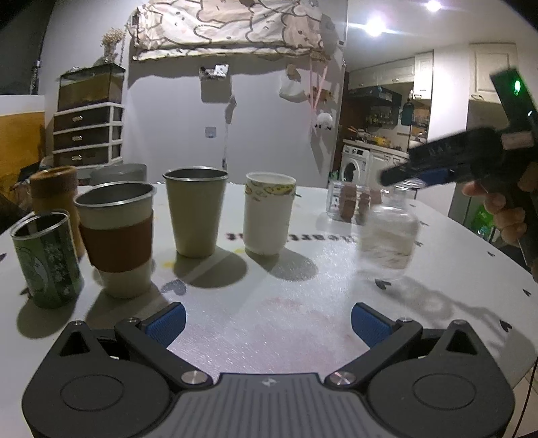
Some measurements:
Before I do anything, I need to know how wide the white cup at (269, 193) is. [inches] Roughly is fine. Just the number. 2
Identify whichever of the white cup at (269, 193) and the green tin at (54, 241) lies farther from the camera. white cup
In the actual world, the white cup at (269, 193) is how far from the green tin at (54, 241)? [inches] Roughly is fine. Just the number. 9
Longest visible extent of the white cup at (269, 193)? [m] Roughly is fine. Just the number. 0.11
